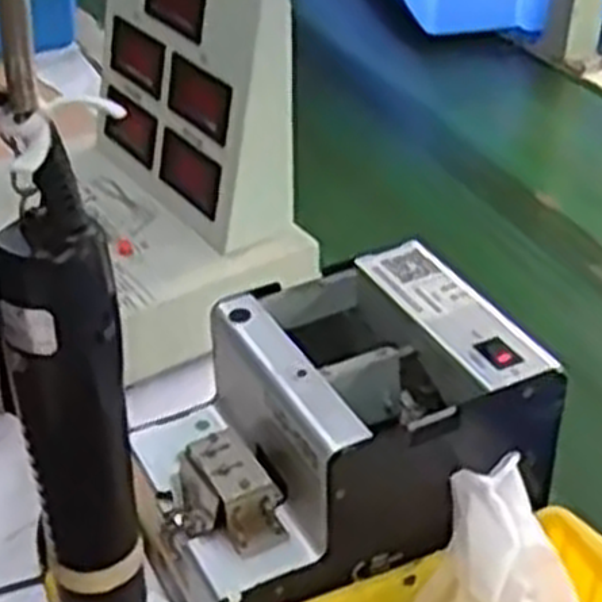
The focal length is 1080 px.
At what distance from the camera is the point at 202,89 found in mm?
739

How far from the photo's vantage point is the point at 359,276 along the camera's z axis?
582 millimetres

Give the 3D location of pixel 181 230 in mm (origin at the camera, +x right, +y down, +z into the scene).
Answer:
(-85, -50, 761)

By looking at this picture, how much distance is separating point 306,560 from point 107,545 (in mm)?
133

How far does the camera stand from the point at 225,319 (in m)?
0.549

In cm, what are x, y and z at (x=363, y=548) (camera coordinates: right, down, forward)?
(2.8, 11.5, 50.8)

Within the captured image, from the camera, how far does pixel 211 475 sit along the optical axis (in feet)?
1.674

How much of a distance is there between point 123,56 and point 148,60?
28mm

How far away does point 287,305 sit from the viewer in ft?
1.859

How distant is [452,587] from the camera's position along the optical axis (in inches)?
20.46

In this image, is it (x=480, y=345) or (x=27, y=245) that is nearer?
(x=27, y=245)

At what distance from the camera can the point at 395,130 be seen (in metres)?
1.216

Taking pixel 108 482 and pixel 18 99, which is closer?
pixel 18 99

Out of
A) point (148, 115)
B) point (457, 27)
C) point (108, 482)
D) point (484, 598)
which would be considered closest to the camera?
point (108, 482)

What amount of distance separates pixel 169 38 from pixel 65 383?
17.65 inches

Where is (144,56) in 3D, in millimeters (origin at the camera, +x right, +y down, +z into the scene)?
(-118, -183, 800)

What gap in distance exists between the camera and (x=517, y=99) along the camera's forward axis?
117.3 centimetres

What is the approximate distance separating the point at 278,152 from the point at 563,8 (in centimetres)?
55.5

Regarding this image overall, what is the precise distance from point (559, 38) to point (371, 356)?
0.733 m

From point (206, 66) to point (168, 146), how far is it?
78mm

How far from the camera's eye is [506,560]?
489mm

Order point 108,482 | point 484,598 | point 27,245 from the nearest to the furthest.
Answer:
point 27,245, point 108,482, point 484,598

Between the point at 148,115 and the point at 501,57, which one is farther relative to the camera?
the point at 501,57
